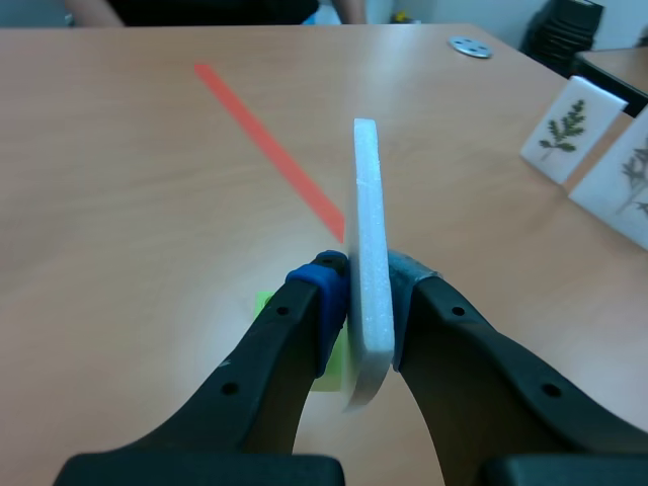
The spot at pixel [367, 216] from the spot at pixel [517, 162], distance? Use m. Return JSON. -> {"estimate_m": 0.341}
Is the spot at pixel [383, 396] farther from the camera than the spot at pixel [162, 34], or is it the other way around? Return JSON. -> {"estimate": "spot at pixel [162, 34]"}
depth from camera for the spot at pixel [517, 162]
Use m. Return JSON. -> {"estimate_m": 0.408}
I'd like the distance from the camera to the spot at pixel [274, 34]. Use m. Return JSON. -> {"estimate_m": 0.472}
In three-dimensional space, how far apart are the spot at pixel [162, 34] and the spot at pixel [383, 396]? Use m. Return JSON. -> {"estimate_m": 0.421}
